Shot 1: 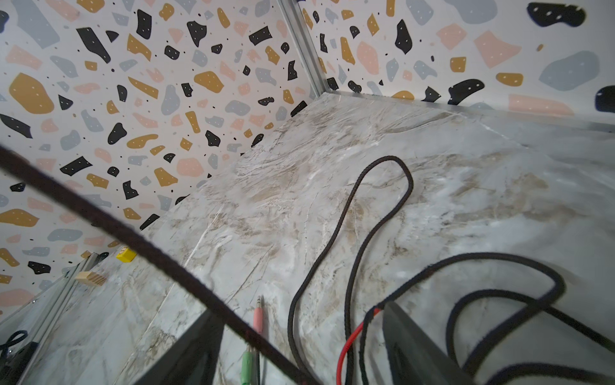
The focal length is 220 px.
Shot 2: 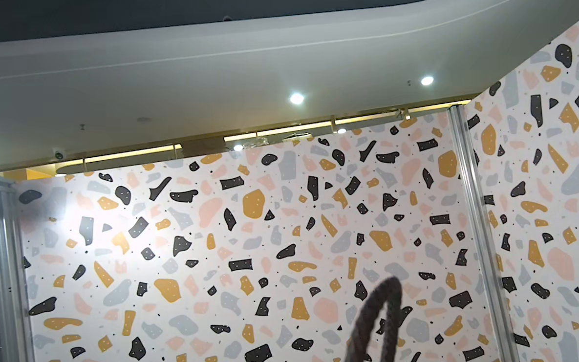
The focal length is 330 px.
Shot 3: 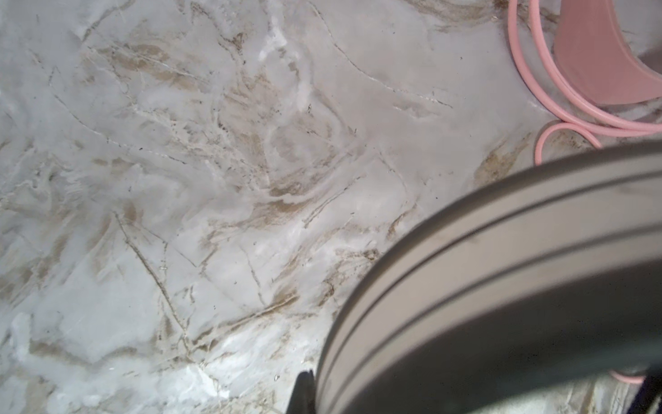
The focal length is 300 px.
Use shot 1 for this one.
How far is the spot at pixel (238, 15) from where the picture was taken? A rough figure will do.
About 49 centimetres.

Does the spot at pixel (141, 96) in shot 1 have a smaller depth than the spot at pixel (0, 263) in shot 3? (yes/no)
No.

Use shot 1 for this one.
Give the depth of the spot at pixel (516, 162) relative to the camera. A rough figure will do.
About 20 centimetres.

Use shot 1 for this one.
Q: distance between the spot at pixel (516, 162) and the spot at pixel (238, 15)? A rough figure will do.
About 57 centimetres.

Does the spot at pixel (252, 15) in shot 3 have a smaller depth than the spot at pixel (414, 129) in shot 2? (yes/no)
Yes.

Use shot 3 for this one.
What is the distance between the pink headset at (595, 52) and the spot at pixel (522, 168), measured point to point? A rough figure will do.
About 8 centimetres.

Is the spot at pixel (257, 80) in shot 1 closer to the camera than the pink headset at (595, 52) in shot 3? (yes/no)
No.

